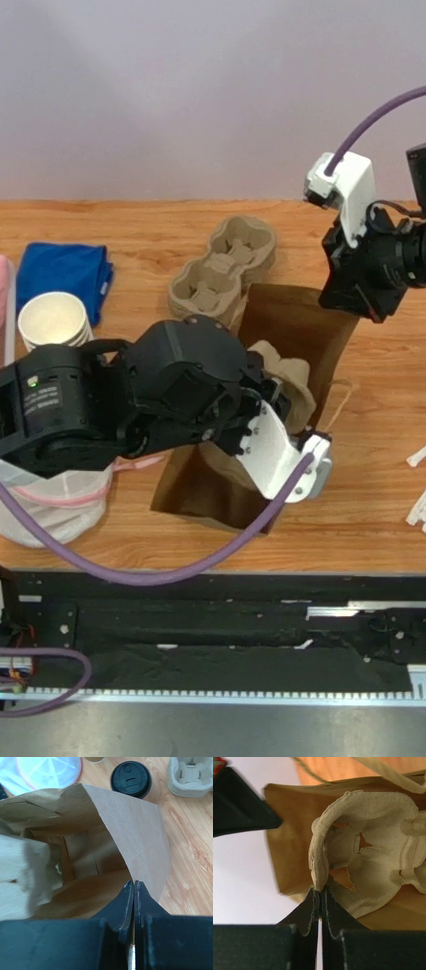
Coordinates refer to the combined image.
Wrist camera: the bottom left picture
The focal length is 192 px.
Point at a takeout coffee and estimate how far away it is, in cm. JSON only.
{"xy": [131, 779], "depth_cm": 40.2}
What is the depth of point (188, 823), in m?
0.50
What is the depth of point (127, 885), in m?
0.13
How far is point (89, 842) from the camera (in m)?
0.41
